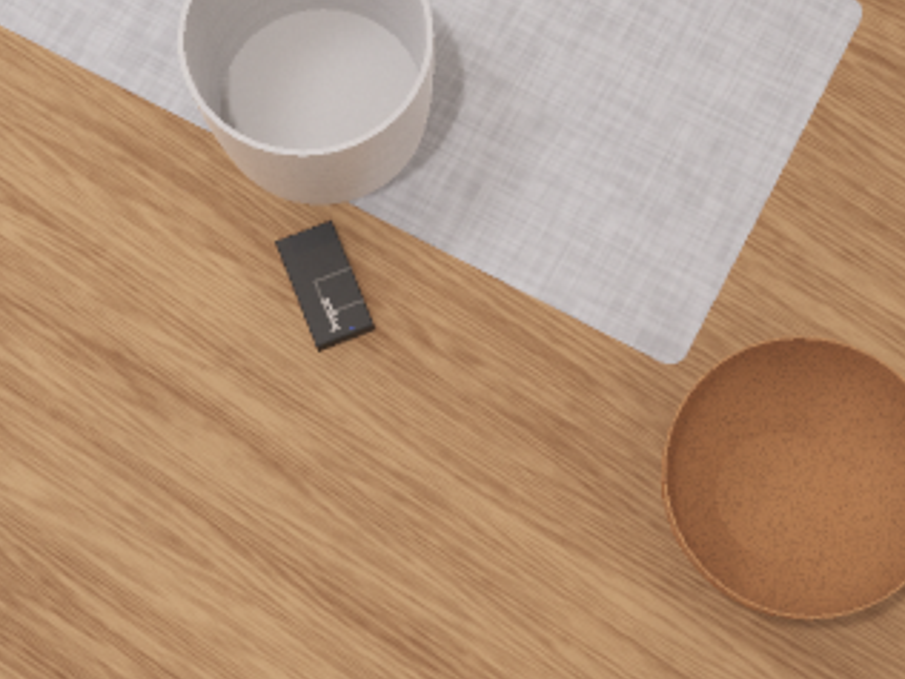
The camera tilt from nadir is 16 deg.
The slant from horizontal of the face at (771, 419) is 34 deg.
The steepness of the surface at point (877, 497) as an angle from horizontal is 42 deg.
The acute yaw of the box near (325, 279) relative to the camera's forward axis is 18 deg.
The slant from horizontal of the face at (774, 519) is 0 deg.
